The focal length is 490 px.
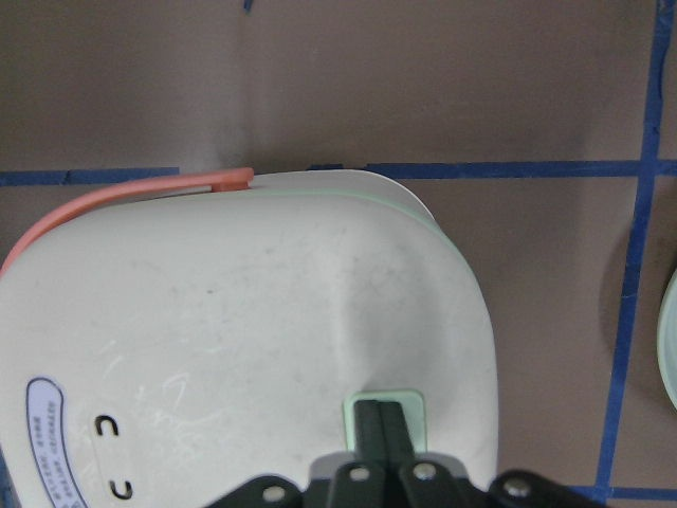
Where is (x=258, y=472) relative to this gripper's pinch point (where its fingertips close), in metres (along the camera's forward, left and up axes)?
(0.003, 0.040, -0.014)

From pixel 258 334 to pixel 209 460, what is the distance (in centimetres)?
4.9

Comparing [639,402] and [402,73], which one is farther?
[639,402]

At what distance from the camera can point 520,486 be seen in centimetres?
10.4

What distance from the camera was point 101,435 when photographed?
6.52 inches

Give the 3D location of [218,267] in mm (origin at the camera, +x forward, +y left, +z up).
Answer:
(152, 39, -5)

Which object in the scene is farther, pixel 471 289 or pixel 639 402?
pixel 639 402

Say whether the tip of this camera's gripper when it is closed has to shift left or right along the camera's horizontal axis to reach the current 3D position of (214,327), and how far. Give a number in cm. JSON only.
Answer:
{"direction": "left", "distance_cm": 5.2}

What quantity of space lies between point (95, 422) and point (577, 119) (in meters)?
0.297

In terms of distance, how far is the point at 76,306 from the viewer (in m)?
0.158

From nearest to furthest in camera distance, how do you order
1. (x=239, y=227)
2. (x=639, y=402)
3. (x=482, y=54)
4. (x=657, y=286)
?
1. (x=239, y=227)
2. (x=482, y=54)
3. (x=657, y=286)
4. (x=639, y=402)

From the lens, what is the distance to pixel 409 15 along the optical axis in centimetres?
29.2

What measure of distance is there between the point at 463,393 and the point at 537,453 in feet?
0.819

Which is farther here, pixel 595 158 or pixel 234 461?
pixel 595 158

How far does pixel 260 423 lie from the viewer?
159 mm

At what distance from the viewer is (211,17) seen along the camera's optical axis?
303 millimetres

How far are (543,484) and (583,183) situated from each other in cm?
24.5

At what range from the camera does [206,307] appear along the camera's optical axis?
154 mm

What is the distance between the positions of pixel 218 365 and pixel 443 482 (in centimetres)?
7.9

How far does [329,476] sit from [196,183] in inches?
4.62

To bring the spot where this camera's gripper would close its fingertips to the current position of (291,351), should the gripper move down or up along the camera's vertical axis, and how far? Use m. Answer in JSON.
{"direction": "up", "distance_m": 0.028}

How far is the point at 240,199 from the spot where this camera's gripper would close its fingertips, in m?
0.090

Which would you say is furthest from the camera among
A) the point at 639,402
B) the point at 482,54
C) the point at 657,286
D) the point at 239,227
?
the point at 639,402

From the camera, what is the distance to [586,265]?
12.59 inches

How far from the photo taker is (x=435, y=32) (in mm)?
293

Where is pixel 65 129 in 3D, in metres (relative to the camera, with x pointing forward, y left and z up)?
(0.329, 0.189, 0.082)

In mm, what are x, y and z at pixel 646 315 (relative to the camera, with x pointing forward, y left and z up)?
(324, -201, -43)
